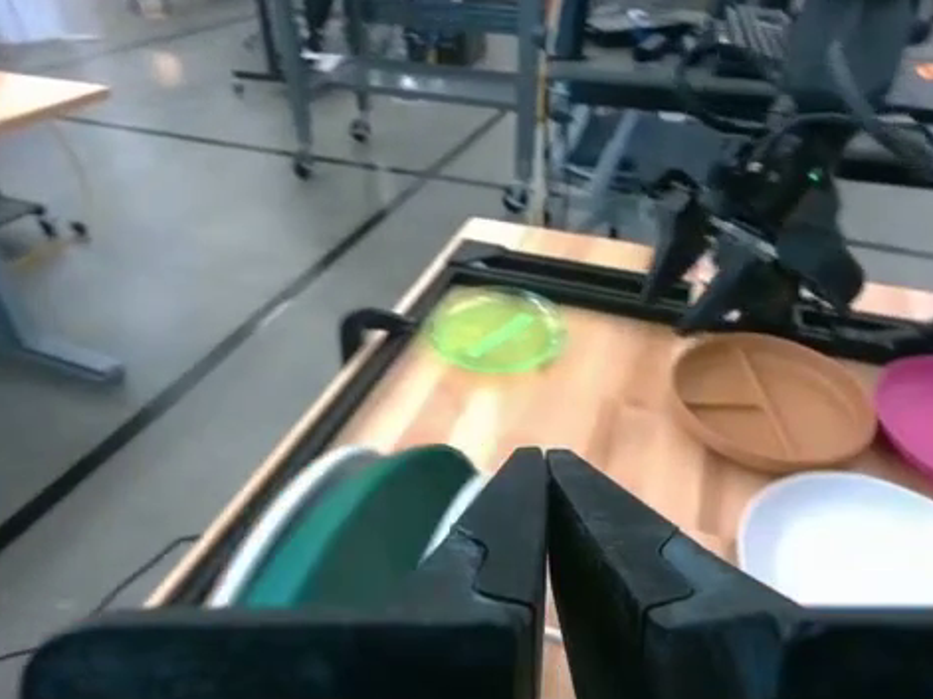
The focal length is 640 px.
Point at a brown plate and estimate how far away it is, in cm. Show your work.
Position in the image: (773, 406)
Opposite edges: (678, 403), (870, 403)
Span in the image = 870 - 678 = 192 px
True span ≈ 17.9 cm
Depth = focal length × true span / span in the image = 640 × 17.9 / 192 = 59.7 cm
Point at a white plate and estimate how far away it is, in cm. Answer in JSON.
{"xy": [848, 541], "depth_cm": 49.2}
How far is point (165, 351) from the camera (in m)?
2.083
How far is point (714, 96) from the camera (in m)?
1.033
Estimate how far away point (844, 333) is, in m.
0.688
